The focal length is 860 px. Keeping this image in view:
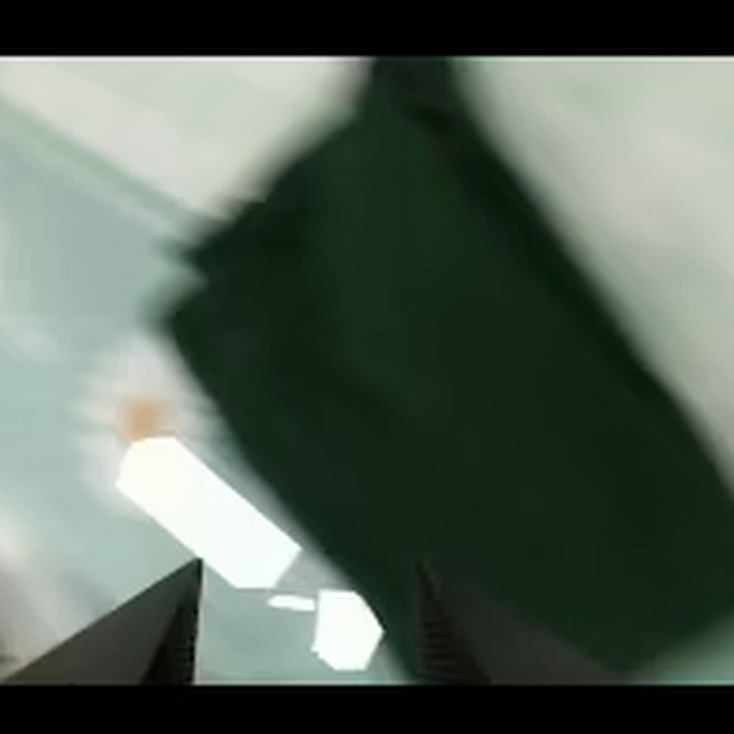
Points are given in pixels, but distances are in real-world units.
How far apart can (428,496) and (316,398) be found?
0.083 metres

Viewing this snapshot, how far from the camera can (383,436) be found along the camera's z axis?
424 millimetres

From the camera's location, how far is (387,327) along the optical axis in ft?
1.378

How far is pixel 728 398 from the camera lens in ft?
1.056

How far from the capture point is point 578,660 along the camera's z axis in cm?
14.2

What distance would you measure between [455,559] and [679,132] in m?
0.202

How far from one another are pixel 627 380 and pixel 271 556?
0.230 m

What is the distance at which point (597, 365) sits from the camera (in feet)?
1.156

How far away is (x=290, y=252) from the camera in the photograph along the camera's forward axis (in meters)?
0.461

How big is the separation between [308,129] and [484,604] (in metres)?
0.335

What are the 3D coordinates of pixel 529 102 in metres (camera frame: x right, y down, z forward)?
(0.067, -0.109, 0.369)

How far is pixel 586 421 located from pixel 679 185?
0.314ft

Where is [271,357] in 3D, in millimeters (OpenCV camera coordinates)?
(-52, -5, 470)

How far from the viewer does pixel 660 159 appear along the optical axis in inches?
13.15

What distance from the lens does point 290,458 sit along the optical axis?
465 millimetres

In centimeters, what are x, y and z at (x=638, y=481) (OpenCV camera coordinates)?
(10.6, 4.5, 34.3)

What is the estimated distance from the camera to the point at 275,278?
46.8 cm

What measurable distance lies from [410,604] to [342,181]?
0.213 meters

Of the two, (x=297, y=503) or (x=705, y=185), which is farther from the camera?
(x=297, y=503)

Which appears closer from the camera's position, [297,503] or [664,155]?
[664,155]
